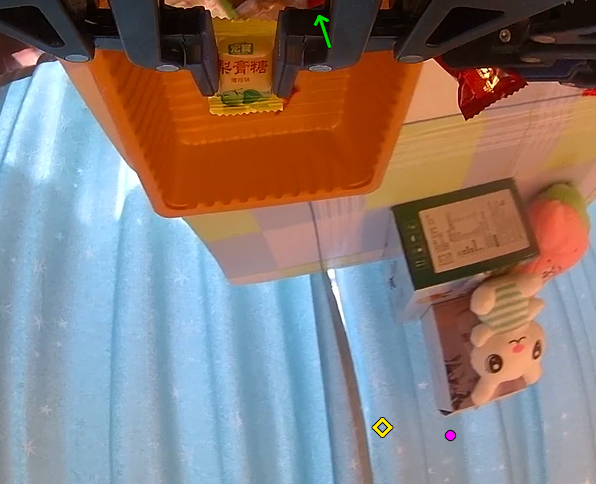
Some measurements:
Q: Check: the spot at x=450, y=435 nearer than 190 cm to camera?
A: Yes
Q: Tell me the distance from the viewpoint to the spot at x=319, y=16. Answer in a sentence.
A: The camera is 8.5 cm from the spot at x=319, y=16.
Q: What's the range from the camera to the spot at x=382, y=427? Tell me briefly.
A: Approximately 71.1 cm.
